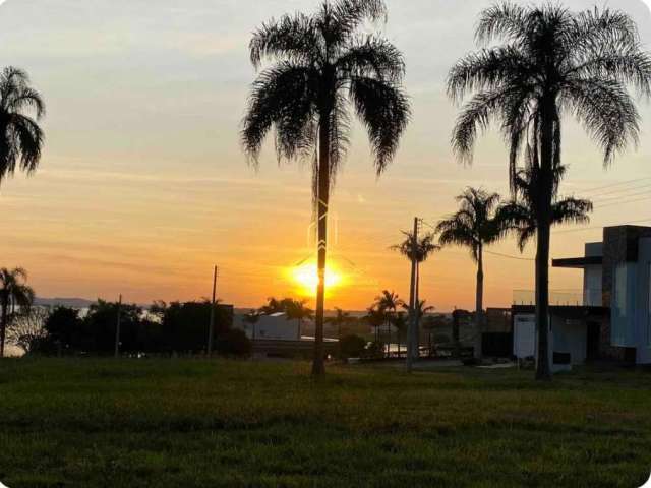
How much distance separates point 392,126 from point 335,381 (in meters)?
6.28

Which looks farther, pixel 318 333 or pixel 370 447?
pixel 318 333

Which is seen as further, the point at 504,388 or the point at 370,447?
the point at 504,388

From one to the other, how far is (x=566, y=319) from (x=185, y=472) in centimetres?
3944

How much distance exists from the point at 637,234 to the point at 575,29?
63.5 feet

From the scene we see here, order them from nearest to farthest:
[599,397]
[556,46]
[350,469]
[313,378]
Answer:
1. [350,469]
2. [599,397]
3. [313,378]
4. [556,46]

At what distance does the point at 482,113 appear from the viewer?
960 inches

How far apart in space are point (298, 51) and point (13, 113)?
1149 centimetres

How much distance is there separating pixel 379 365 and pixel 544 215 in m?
23.9

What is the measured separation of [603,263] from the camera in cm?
4312

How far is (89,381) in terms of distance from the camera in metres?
17.8

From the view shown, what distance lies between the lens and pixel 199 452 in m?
8.66

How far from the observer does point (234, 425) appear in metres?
10.6

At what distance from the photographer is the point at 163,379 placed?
18781mm

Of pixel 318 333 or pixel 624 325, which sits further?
pixel 624 325

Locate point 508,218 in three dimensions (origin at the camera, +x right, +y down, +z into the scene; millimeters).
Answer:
(8302, -1179, 40156)

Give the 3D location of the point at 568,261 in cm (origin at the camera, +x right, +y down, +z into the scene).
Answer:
(1343, 99, 4891)

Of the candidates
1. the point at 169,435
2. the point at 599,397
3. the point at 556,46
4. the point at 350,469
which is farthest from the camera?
the point at 556,46

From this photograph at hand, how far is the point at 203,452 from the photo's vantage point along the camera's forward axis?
28.4 feet

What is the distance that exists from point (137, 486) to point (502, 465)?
11.2ft

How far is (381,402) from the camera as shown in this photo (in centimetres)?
1393

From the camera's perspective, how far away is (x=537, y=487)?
7.51 metres

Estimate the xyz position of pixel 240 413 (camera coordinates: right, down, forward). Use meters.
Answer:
(-1.10, 2.19, 11.45)
